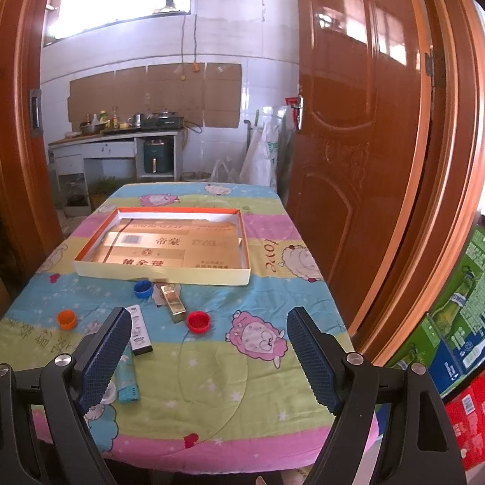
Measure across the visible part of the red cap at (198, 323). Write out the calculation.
True span ≈ 3.3 cm
Opposite edges: (186, 323), (211, 323)
Span in pixels = 211 − 186 = 25 px
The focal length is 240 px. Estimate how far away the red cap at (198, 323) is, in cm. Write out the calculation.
Depth = focal length × true span ÷ span in pixels = 240 × 3.3 ÷ 25 = 31.7 cm
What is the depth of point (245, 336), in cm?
29.3
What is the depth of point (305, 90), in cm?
91.3
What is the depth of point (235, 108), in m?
2.02
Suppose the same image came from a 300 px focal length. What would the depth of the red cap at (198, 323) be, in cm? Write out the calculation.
Depth = focal length × true span ÷ span in pixels = 300 × 3.3 ÷ 25 = 39.6 cm
